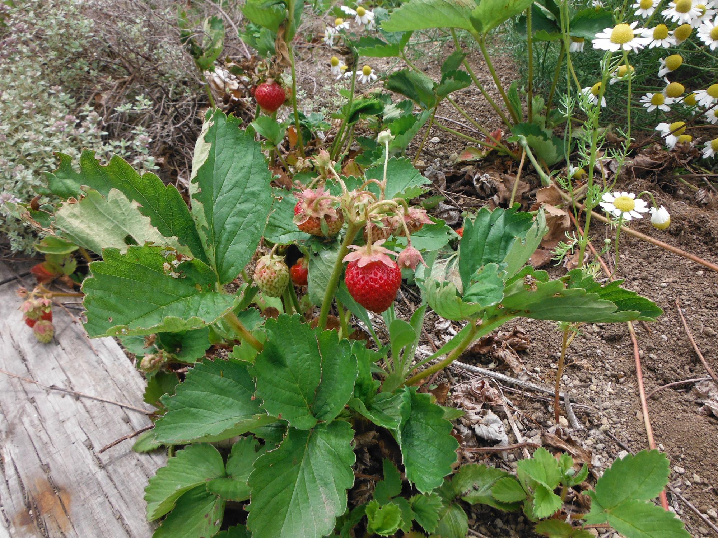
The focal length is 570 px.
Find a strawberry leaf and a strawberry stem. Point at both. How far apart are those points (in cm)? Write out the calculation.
Strawberry leaf: pixel (229, 193), depth ≈ 23.4 cm
Strawberry stem: pixel (336, 272), depth ≈ 23.9 cm
Difference across the image ≈ 5.4 cm
Depth difference = 23.9 - 23.4 = 0.5 cm
Straight-line distance = sqrt(difference across the image^2 + depth difference^2) = sqrt(5.4^2 + 0.5^2) = 5.4 cm
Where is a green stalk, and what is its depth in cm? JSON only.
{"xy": [592, 161], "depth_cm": 29.2}
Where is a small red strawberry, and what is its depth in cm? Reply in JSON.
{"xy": [372, 276], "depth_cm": 21.6}
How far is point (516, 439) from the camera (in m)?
0.288
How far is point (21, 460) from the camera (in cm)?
27.3
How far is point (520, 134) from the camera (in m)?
0.413
